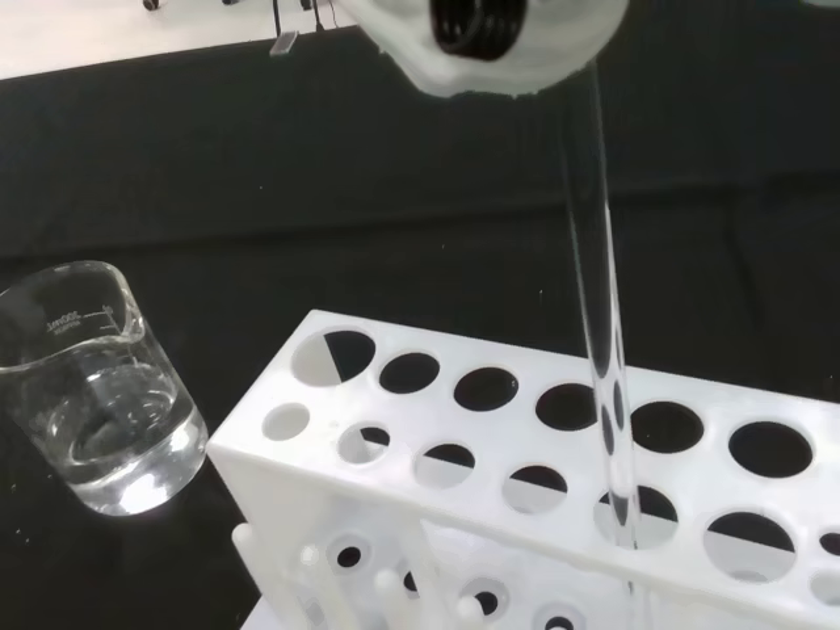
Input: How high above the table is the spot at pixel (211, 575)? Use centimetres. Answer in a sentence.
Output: It's 0.0 cm up.
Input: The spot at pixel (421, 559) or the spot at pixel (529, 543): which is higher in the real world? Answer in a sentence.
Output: The spot at pixel (529, 543) is higher.
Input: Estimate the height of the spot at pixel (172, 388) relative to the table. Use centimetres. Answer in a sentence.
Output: Its height is 4.3 cm.
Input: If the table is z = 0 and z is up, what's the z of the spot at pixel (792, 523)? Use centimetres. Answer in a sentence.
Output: Its height is 8.2 cm.
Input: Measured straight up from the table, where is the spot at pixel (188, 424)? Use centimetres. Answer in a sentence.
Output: Its height is 2.0 cm.
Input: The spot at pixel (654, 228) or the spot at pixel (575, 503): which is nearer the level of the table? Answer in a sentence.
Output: It's the spot at pixel (654, 228).
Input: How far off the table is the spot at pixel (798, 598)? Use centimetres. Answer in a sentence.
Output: It's 8.0 cm up.
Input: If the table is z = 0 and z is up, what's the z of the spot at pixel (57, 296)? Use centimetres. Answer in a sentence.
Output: It's 8.1 cm up.
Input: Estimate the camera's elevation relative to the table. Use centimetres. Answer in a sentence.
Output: It's 27.6 cm up.
